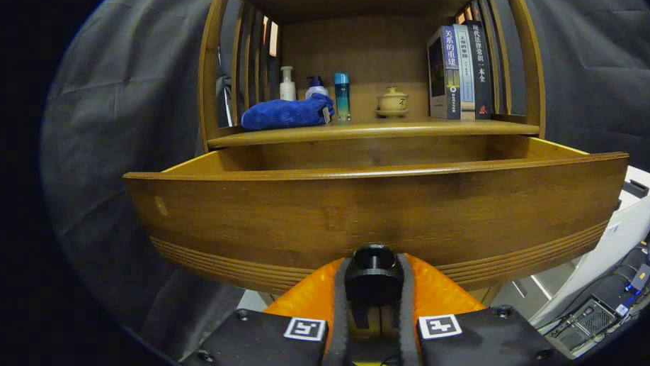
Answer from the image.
(1) nearer the camera? the spot at pixel x=220, y=262 or the spot at pixel x=431, y=26
Solution: spot at pixel x=220, y=262
(2) The spot at pixel x=360, y=30 — depth in centimetres? A rough figure will do.
Solution: 56
(3) Is it the spot at pixel x=334, y=254 or the spot at pixel x=390, y=71 that's closer to the camera?
Solution: spot at pixel x=334, y=254
(4) Tell me the distance from the viewpoint to the spot at pixel x=433, y=106. I need it in centimetres. A rough figure will do.
Solution: 52
(5) What distance separates the spot at pixel x=390, y=71 from the spot at pixel x=431, y=26 in centimetres? A rough figure will do.
Solution: 23
(6) Kindly provide the distance between the spot at pixel x=360, y=30 and the spot at pixel x=433, y=106. I need it in centimetres. A rough figure will do.
Solution: 36
(7) Is the spot at pixel x=270, y=282 more distant from the camera than 25 centimetres?
Solution: no
